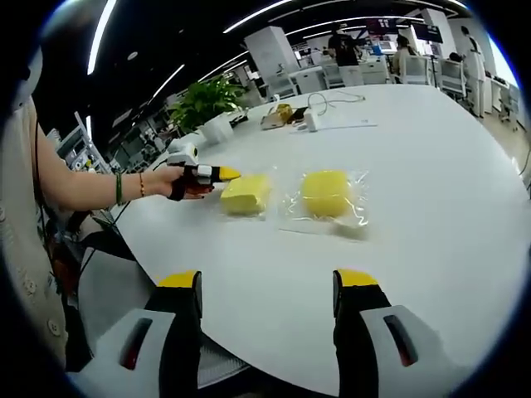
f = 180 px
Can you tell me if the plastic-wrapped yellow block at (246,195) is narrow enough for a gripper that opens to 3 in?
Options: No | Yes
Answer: No
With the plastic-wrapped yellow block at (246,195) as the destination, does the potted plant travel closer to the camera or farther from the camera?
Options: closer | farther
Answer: closer
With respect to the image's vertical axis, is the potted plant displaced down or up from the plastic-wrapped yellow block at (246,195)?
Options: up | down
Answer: up
